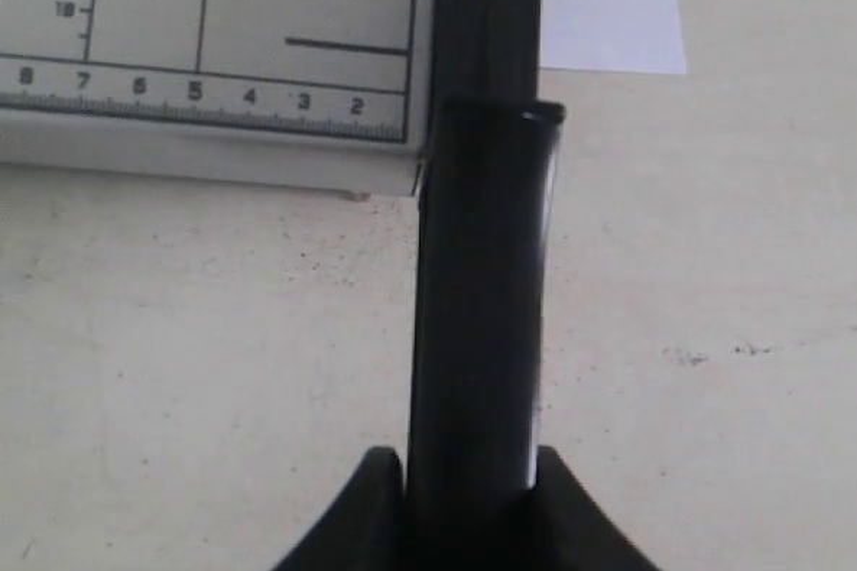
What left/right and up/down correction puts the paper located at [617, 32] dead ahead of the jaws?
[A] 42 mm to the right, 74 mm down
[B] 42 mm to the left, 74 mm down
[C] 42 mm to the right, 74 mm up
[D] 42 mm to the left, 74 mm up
C
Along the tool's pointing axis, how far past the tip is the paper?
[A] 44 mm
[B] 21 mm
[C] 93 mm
C
